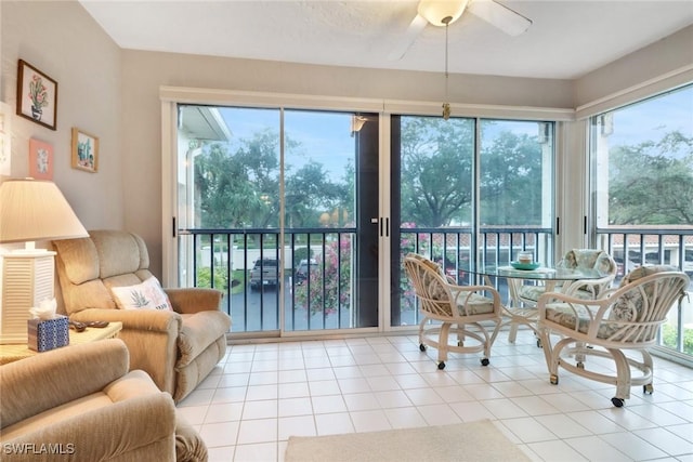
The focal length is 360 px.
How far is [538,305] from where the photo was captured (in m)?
2.56

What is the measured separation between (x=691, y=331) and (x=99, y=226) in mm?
4712

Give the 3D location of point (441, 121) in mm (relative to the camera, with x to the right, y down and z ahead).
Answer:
(959, -1107, 3604)

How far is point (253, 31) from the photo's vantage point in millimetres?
2744

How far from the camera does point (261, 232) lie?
335 cm

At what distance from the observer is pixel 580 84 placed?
367 cm

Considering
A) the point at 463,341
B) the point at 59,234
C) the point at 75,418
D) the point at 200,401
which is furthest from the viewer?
the point at 463,341

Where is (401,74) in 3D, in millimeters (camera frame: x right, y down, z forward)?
(531, -1524, 3453)

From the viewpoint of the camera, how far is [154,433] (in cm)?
110

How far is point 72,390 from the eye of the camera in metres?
1.33

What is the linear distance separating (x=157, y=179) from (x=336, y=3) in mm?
2045

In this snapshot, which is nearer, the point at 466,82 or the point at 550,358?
the point at 550,358

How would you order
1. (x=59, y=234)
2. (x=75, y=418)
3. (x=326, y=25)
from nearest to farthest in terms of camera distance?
(x=75, y=418) < (x=59, y=234) < (x=326, y=25)

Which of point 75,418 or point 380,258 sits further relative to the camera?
point 380,258

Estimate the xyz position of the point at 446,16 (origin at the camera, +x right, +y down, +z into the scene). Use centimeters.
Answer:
(63, -135, 225)

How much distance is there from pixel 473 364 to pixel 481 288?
0.64 meters

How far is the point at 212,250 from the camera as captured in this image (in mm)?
3361

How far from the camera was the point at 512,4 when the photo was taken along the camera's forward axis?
7.84 ft

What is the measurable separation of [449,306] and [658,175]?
6.99 feet

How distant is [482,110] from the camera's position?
349 centimetres

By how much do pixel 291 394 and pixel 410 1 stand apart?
104 inches

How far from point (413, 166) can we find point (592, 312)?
6.32 ft

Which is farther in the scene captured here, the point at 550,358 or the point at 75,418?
the point at 550,358
